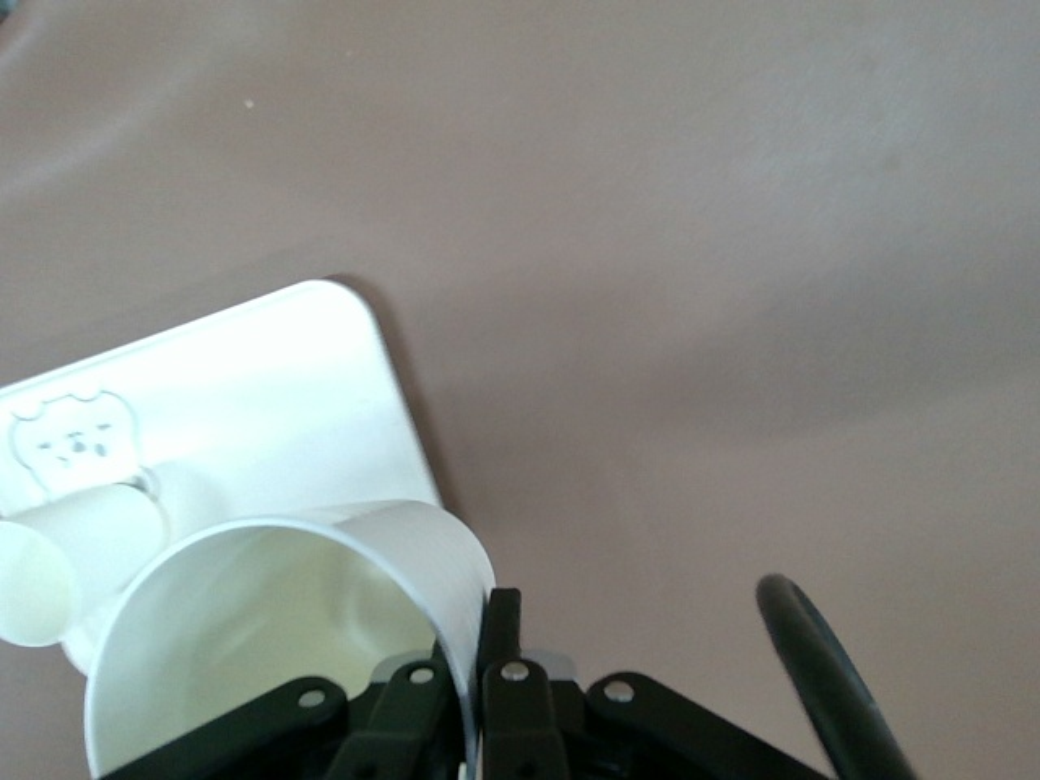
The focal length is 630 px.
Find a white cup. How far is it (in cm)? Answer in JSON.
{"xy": [262, 602], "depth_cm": 16.9}
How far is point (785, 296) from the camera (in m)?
0.320
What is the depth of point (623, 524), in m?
0.363
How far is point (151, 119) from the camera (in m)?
0.356
